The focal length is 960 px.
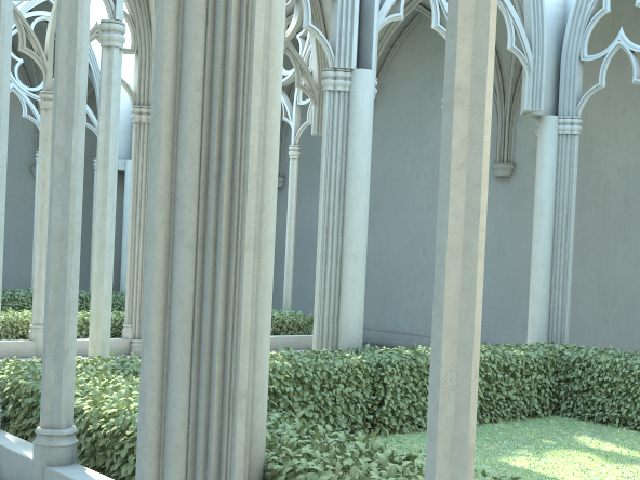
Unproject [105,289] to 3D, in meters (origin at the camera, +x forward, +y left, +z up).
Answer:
(9.22, 2.03, -0.47)

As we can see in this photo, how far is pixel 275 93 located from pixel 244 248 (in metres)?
0.83

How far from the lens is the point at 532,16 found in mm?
12941

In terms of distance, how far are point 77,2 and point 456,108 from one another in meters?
3.40

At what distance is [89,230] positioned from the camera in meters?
27.7

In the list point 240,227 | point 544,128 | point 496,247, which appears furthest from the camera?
point 496,247

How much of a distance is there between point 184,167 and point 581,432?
300 inches

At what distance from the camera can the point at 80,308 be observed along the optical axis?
21.9 m

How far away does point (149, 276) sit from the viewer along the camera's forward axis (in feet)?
14.5

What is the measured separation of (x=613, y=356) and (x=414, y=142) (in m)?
11.1

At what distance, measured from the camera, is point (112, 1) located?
30.3 feet

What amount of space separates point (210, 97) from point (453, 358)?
1.85m

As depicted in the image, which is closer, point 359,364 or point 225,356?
point 225,356

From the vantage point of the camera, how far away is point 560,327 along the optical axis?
13.2 metres

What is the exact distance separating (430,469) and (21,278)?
81.0 ft

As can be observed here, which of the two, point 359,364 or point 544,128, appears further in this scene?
point 544,128

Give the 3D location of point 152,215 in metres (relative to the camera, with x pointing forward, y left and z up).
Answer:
(4.43, 0.76, 0.11)

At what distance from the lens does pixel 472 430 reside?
3.25m

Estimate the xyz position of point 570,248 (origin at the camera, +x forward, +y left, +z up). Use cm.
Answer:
(1322, -349, -11)

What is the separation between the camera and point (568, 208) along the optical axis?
13250 millimetres

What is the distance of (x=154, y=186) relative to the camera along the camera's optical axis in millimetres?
4438

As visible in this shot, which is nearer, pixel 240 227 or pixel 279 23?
pixel 240 227

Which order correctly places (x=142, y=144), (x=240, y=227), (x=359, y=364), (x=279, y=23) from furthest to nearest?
1. (x=142, y=144)
2. (x=359, y=364)
3. (x=279, y=23)
4. (x=240, y=227)
